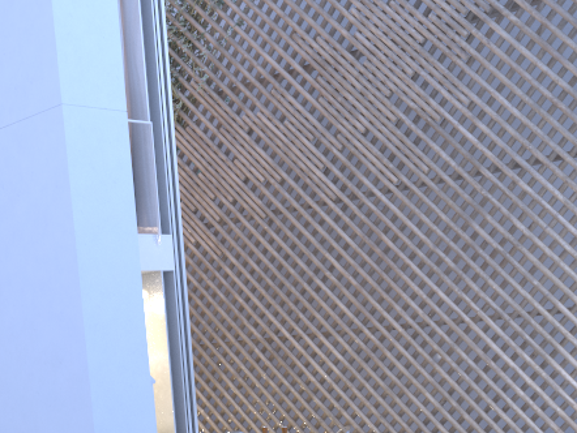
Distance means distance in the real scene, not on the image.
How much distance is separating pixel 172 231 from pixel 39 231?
269cm

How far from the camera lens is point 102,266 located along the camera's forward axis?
2.63 metres

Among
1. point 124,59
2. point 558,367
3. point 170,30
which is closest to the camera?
point 124,59

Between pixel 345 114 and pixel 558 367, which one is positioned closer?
pixel 558 367

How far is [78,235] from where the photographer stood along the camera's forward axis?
102 inches

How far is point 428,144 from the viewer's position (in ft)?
21.5

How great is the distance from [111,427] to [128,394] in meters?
0.10

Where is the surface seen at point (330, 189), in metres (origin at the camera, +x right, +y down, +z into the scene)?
(0.25, -0.13, 6.93)

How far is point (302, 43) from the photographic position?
7.09 meters

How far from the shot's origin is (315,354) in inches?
274

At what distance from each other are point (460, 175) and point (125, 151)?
4020 mm

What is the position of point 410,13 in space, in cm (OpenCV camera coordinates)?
(65, -103, 674)

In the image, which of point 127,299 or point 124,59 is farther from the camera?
point 124,59

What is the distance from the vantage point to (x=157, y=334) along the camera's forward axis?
5287 mm

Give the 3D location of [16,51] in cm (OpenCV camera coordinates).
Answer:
(-64, -37, 274)

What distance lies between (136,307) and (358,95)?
169 inches

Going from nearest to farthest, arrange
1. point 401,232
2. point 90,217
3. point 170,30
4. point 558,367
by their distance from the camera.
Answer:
point 90,217 < point 558,367 < point 401,232 < point 170,30

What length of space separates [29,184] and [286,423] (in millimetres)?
6257

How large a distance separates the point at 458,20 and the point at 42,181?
13.7 ft

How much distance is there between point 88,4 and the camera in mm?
2728

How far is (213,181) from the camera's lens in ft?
24.4

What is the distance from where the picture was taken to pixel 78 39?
269 centimetres

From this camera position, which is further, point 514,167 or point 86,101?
point 514,167
